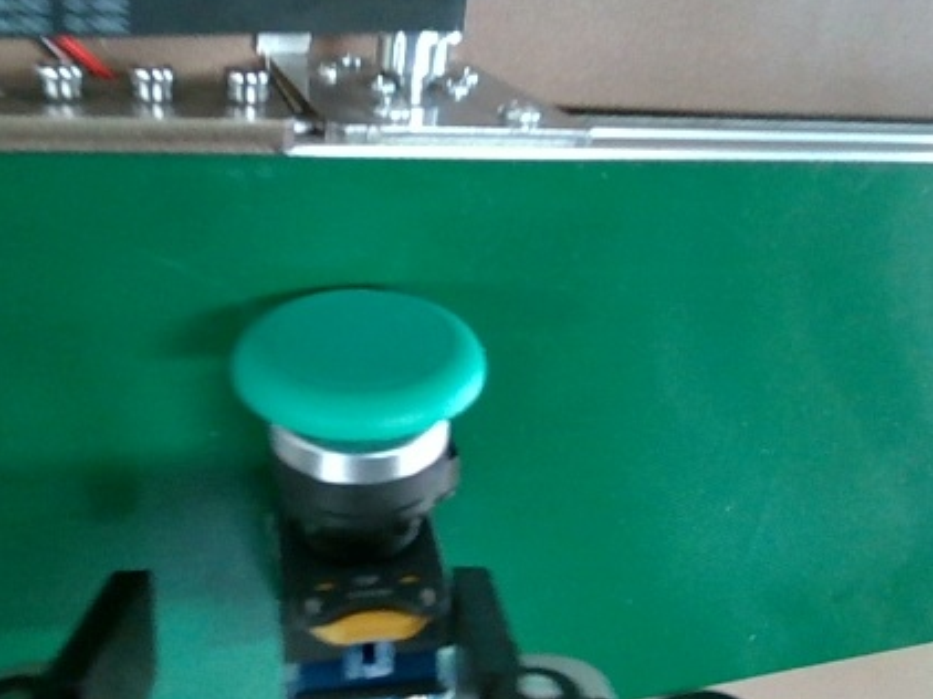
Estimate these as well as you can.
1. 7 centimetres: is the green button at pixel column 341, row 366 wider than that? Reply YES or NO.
NO
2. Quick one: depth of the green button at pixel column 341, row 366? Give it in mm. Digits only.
134
